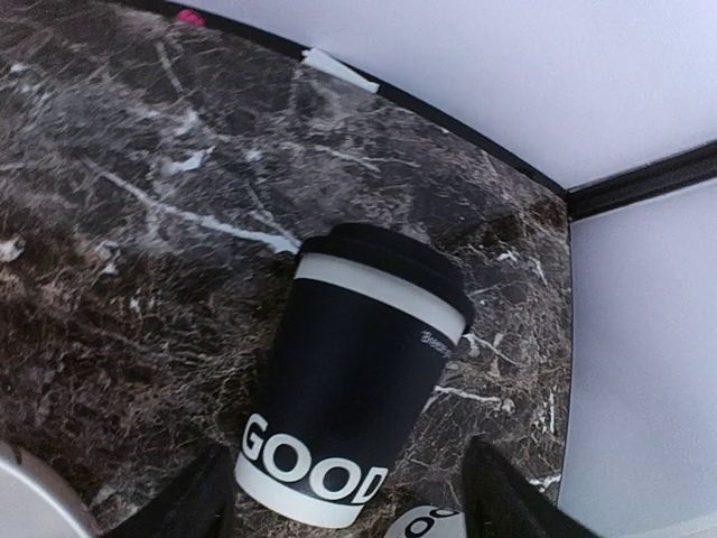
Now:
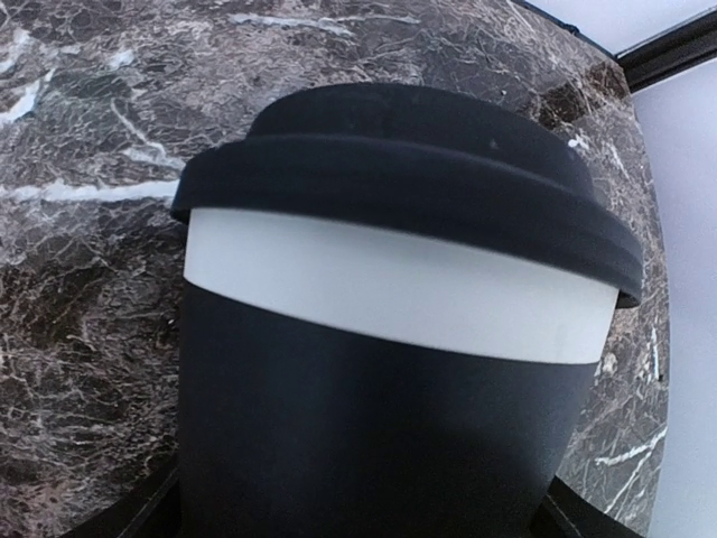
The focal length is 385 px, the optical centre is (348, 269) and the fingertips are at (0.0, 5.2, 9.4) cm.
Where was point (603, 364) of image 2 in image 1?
[502, 404]
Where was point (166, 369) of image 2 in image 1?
[251, 332]
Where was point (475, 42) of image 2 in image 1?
[451, 182]
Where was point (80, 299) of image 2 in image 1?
[212, 283]
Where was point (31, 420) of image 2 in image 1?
[161, 343]
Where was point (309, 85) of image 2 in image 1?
[350, 199]
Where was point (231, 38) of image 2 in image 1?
[314, 160]
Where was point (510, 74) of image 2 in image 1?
[469, 206]
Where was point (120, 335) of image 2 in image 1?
[230, 308]
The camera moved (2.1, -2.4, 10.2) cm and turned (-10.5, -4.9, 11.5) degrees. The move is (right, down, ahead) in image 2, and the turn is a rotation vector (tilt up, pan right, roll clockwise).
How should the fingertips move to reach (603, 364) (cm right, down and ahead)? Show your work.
Match in image 1: (502, 404)
Lens distortion: significant, but it mostly cancels in the depth
Corrected for the turn = (502, 404) rotated by (10.5, 4.9, -11.5) degrees = (552, 297)
Disparity in y = 297 − 364 = -67 px
Pixels from centre = 297 − 269 = 28 px
Depth = (focal length × move down − pixels from centre × move ahead) / disparity = (385 × (-2.4) − 28 × 10.2) / (-67) = (-924 − 285.6) / (-67) = -1209.6 / (-67) = 18.1 cm
Right of the camera ≈ 14.5 cm
Down from the camera ≈ 5.4 cm
Offset = (right, down, depth) − fingertips = (14.5, 5.4, 18.1) − (0.0, 5.2, 9.4) = (14.5, 0.2, 8.7) cm
Between the fingers? no
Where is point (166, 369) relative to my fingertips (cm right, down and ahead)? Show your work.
Match in image 1: (251, 332)
Lens distortion: too large to triangulate
Depth ≈ 9.7 cm
Right of the camera ≈ -5.1 cm
Down from the camera ≈ 2.8 cm
Offset = (right, down, depth) − fingertips = (-5.1, 2.8, 9.7) − (0.0, 5.2, 9.4) = (-5.1, -2.4, 0.3) cm
Between the fingers? no
